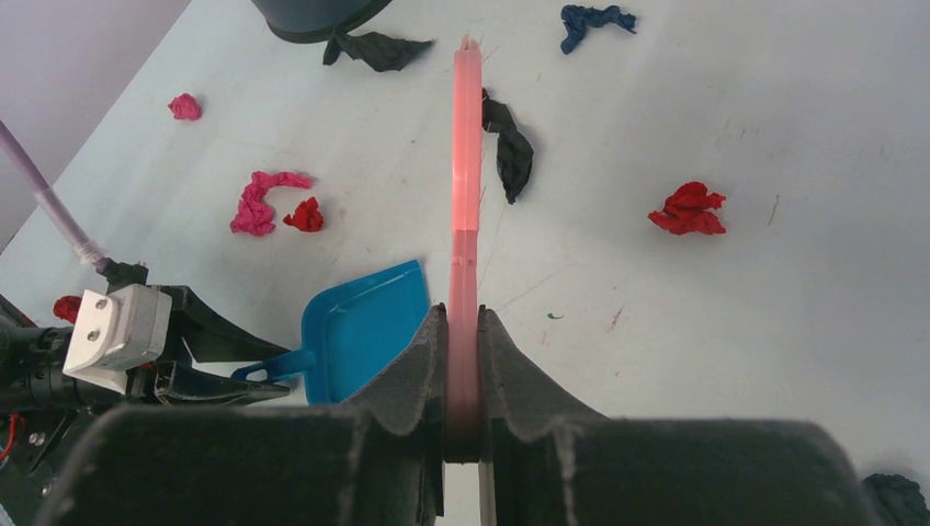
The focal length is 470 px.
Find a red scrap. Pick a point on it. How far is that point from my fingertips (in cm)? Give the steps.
Where the fingertips would meet: pixel (463, 317), depth ≈ 14.9 cm
Red scrap: pixel (685, 216), depth ≈ 35.2 cm
Ahead = object depth - fingertip depth = 35.2 - 14.9 = 20.3 cm
Right of the fingertips ≈ 16.4 cm
Down from the fingertips ≈ -5.2 cm
Distance = √(ahead² + right² + down²) = √(20.3² + 16.4² + (-5.2)²) = 26.6 cm
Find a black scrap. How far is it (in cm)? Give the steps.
Position in the image: (385, 52)
Opposite edges: (375, 70), (380, 34)
Size in the image = √((380 - 375)² + (70 - 34)²) = 36 px
Physical size ≈ 4.1 cm
Depth = focal length · physical size / size in the image = 470 · 4.1 / 36 = 53.5 cm
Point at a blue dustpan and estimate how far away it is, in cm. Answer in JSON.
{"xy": [363, 317], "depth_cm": 42.4}
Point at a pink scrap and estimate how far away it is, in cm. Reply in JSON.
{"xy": [253, 218], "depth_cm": 50.2}
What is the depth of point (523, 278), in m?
0.389
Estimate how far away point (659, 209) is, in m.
0.373
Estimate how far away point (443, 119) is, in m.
0.480
